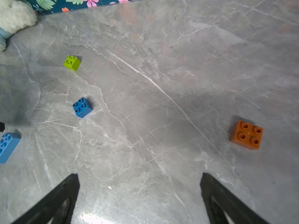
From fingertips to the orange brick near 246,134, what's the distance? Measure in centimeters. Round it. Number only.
19
